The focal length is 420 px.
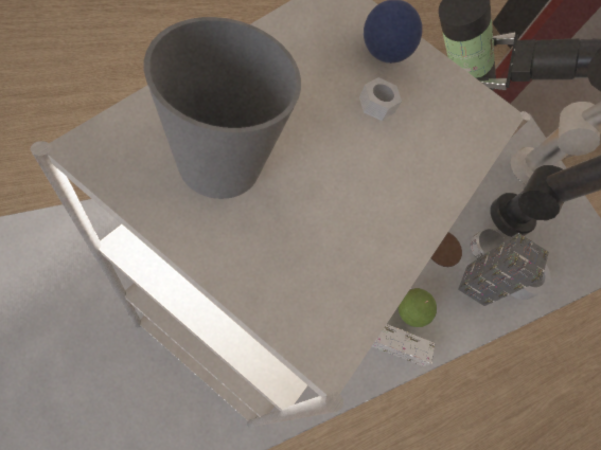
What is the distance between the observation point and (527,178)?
1.10 m

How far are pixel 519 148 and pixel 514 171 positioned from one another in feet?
0.34

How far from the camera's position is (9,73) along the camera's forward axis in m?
1.65

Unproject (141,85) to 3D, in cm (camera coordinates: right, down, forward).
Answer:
(-63.2, -56.4, 174.6)

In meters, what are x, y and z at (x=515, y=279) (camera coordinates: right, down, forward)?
(0.426, 0.107, 0.804)

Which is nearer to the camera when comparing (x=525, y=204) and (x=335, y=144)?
(x=335, y=144)

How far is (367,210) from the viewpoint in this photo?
339mm

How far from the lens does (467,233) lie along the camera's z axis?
101.2cm

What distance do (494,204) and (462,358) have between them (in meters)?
0.73

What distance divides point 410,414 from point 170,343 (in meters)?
0.97

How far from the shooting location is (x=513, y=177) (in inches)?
44.36

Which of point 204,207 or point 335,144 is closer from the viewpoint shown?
point 204,207

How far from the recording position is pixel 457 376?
1481mm

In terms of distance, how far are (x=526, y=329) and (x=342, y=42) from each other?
1590 mm

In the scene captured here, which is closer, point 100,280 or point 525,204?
point 100,280

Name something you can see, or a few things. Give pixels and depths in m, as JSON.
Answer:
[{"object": "bottle", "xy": [469, 30], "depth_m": 0.710}, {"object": "nut", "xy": [382, 93], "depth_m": 0.391}, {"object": "coaster", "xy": [447, 251], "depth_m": 0.973}, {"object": "ball", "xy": [392, 31], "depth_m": 0.373}]

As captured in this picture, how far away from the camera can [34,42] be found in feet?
5.67

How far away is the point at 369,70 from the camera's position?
1.345ft
